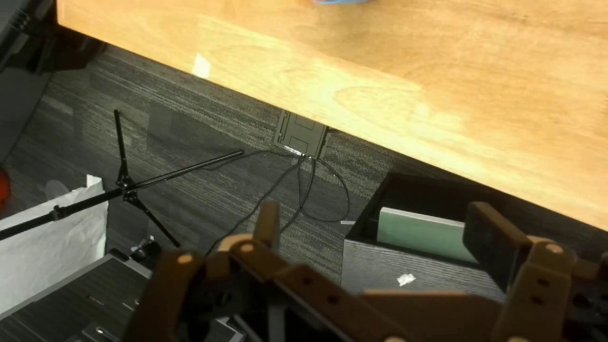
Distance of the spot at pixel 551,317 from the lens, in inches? 3.0
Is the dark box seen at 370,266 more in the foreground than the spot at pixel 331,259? Yes
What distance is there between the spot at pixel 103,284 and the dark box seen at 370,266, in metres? 1.164
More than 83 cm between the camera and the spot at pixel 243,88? No
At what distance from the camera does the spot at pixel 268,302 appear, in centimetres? 9.8
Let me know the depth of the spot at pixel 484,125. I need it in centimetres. 32.4
